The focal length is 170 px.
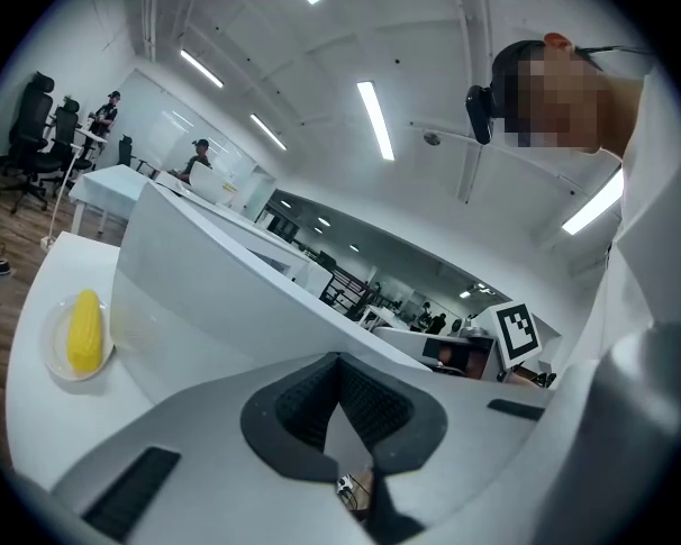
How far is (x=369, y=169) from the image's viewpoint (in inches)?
142.20

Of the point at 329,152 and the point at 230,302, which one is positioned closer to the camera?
the point at 230,302

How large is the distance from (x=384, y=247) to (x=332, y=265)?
291.9 cm

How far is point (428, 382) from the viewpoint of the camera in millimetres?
68

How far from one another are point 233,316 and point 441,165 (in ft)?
11.838

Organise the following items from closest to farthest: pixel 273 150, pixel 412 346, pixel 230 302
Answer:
pixel 230 302
pixel 412 346
pixel 273 150

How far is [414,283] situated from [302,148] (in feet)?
17.595

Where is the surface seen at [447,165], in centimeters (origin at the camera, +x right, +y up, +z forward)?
(188.0, 185.8, 238.7)

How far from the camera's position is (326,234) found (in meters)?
5.374

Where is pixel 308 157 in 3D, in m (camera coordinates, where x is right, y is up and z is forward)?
(-0.966, 3.506, 4.538)

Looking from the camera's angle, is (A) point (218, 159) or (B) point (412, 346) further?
(A) point (218, 159)

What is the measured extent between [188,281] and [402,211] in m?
3.652

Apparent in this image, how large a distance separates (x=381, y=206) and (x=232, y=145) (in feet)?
14.374

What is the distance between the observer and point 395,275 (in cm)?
470.8

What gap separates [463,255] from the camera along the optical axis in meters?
2.698

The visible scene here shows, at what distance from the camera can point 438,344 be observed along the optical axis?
162 mm

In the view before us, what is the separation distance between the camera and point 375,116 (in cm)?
159.7

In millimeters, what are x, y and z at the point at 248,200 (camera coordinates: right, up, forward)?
(-2971, 2343, 4858)

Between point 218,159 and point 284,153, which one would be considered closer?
point 218,159

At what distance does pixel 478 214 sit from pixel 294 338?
3.786 m

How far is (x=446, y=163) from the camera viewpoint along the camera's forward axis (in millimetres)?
2360

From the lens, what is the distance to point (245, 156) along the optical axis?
156.47 inches

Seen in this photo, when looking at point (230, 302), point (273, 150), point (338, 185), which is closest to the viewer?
point (230, 302)
